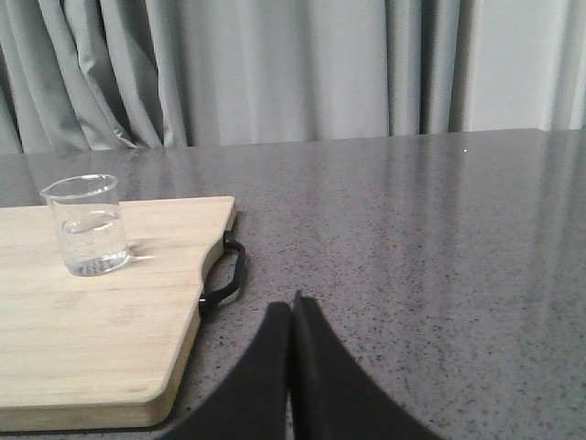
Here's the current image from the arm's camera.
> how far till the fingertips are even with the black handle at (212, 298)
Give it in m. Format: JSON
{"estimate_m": 0.154}
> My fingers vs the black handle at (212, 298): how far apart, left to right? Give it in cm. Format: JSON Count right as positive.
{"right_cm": -5.2}
